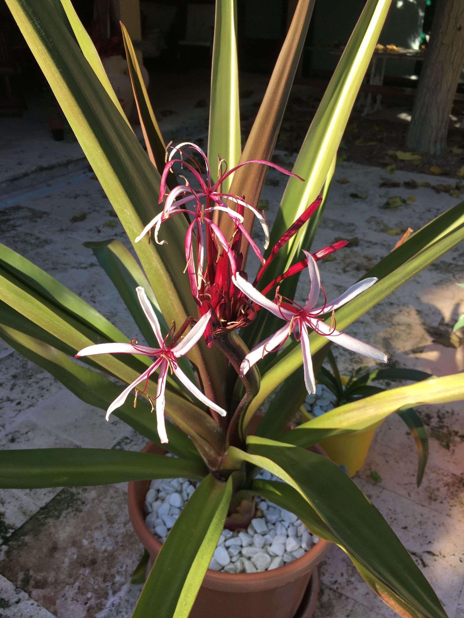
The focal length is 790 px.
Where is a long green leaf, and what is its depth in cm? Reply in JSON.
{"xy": [144, 107], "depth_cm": 112.3}
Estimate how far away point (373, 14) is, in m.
1.05
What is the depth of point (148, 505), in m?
1.34
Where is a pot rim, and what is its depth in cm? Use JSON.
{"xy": [220, 575], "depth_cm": 115.5}
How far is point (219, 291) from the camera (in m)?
0.82
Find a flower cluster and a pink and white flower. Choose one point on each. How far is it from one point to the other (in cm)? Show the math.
Flower cluster: at (230, 283), depth ≈ 84.2 cm
Pink and white flower: at (205, 211), depth ≈ 80.5 cm
Gap in the image plane ≈ 7.7 cm
Depth gap = 84.2 − 80.5 = 3.7 cm
Total distance = √(gap in the image plane² + depth gap²) = √(7.7² + 3.7²) = 8.5 cm
